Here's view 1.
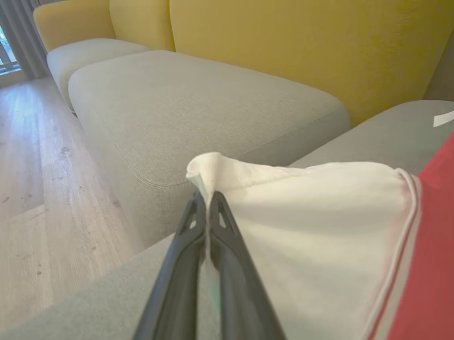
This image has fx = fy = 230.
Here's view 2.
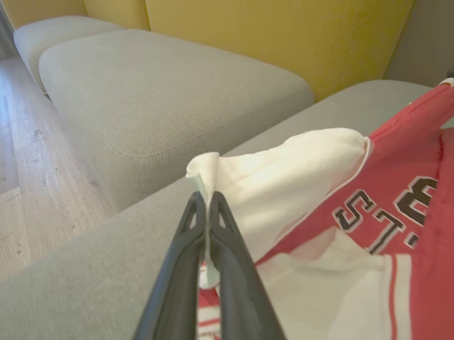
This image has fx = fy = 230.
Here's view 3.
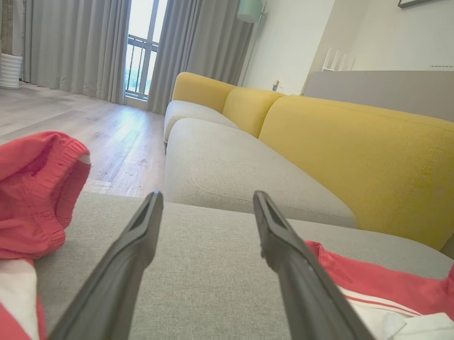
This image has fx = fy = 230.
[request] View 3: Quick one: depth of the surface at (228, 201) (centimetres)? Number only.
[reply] 57.9
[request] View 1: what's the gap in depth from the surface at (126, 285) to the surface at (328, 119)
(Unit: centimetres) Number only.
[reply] 34.2
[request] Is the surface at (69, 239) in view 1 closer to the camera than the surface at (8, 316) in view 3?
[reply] No
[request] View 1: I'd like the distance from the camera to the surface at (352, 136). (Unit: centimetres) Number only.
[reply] 42.3
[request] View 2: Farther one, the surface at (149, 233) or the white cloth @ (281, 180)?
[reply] surface at (149, 233)
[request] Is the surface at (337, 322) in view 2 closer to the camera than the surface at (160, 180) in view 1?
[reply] Yes
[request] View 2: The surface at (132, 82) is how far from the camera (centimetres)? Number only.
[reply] 56.9
